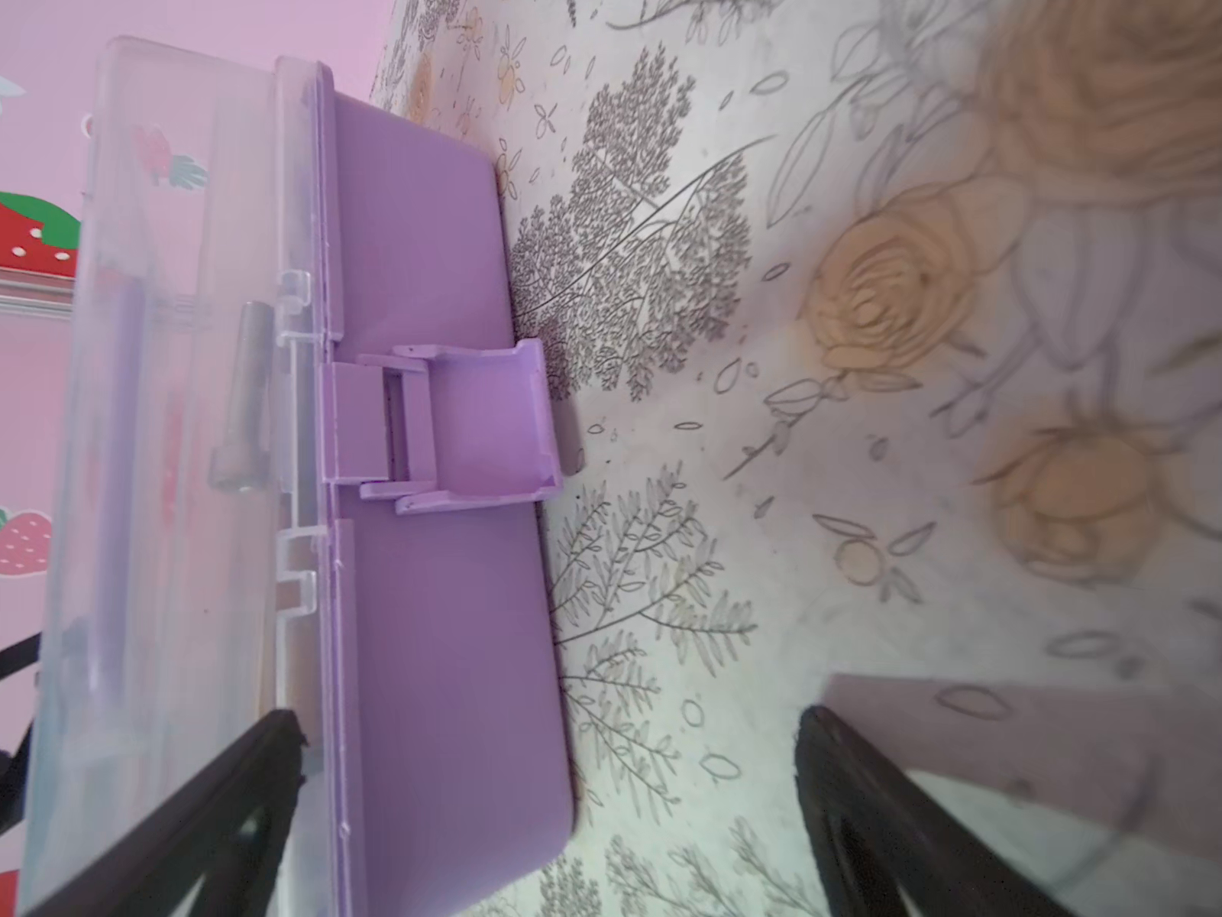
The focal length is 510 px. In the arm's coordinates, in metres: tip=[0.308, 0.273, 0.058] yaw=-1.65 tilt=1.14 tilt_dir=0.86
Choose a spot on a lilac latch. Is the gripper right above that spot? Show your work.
Lilac latch: pixel (460, 420)
Spot straight below the gripper: (715, 692)
Gap right in the image ≈ -0.067 m
Gap up in the image ≈ 0.065 m
Image right, in the arm's axes = (cos(yaw), sin(yaw)) = (cos(-1.65), sin(-1.65)) = (-0.079, -0.997)
Image up, in the arm's axes = (-sin(yaw), cos(yaw)) = (0.997, -0.079)
Move = gap right × image right + gap up × image up = -0.067 × (-0.079, -0.997) + 0.065 × (0.997, -0.079) = (0.070, 0.062) m
Target = tip + move = (0.308, 0.273) + (0.070, 0.062) = (0.378, 0.335) m
Length of the move = √(0.070² + 0.062²) = 0.094 m
Lined up (within 0.02 m)? 0.094 ≥ 0.02, so no
